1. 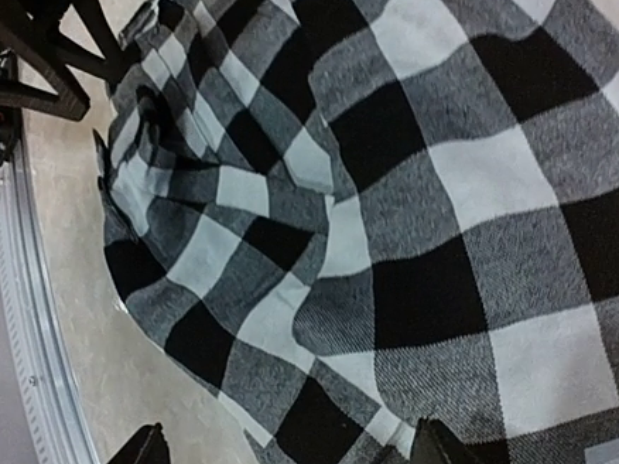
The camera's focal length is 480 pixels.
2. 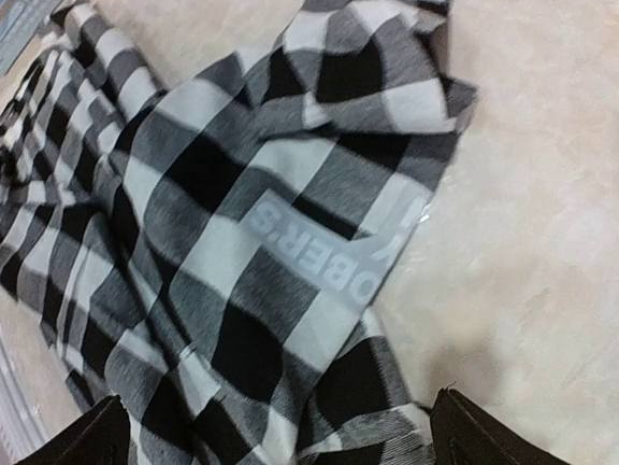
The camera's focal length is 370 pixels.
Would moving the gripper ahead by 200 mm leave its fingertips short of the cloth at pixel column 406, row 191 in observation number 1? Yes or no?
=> No
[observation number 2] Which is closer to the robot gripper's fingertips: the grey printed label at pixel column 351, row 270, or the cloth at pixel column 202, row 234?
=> The grey printed label
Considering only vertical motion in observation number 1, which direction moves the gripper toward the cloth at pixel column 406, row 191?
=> Up
